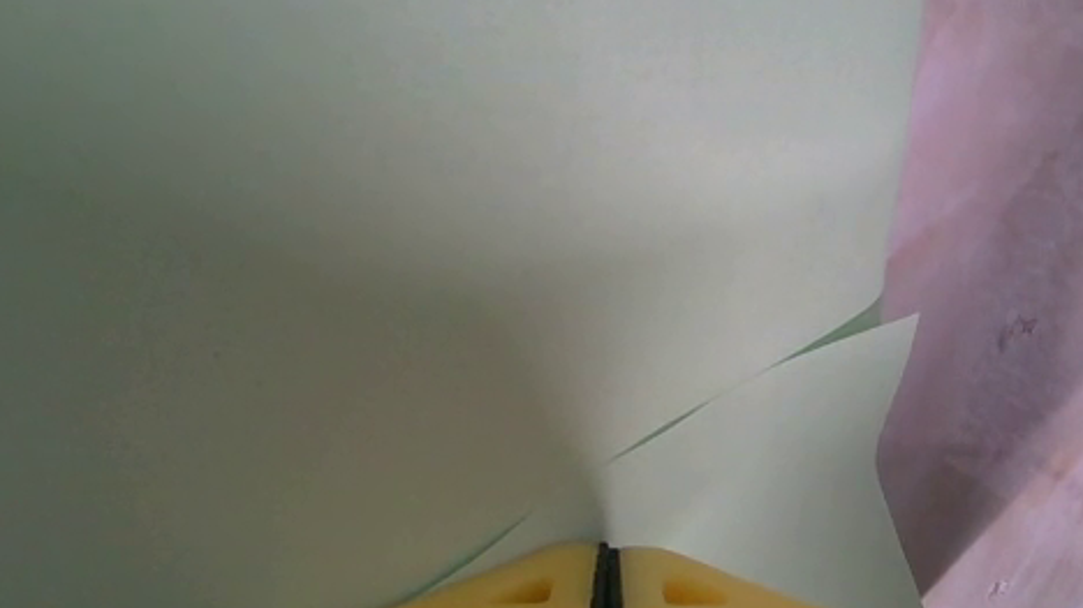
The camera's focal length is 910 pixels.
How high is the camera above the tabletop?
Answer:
0.057 m.
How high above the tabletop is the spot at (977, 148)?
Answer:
0.000 m.
